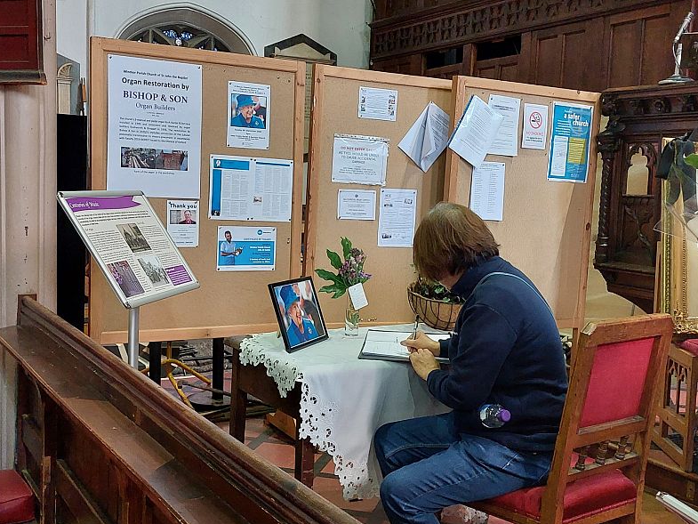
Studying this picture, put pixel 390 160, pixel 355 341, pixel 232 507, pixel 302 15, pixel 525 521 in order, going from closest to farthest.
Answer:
pixel 232 507, pixel 525 521, pixel 355 341, pixel 390 160, pixel 302 15

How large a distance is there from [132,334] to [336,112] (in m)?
1.40

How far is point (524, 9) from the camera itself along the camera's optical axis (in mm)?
6688

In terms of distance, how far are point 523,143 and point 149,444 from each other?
96.5 inches

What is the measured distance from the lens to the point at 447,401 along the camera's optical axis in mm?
2285

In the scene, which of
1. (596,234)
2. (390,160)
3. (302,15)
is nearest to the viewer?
(390,160)

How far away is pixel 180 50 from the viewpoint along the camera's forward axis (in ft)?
9.63

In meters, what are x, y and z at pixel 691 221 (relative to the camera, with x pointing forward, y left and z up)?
(2.08, -0.89, 0.10)

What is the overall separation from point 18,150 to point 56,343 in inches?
30.0

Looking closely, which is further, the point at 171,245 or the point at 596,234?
the point at 596,234

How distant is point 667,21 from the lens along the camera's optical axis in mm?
5475

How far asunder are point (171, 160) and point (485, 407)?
4.95 feet

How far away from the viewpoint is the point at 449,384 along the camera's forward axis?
2263 millimetres

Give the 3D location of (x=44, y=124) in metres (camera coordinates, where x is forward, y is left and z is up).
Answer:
(2.89, 1.11, 0.50)

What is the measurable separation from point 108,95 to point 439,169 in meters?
1.47

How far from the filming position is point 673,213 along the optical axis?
7.26ft

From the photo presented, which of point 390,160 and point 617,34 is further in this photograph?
point 617,34

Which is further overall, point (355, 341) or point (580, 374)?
point (355, 341)

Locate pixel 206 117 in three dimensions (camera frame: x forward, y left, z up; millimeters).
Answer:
(3028, 544, 551)

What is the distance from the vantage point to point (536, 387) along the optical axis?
2.24 meters

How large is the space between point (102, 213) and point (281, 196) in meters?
0.95

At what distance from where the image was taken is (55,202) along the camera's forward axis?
2.95m

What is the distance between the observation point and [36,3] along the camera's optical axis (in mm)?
2779
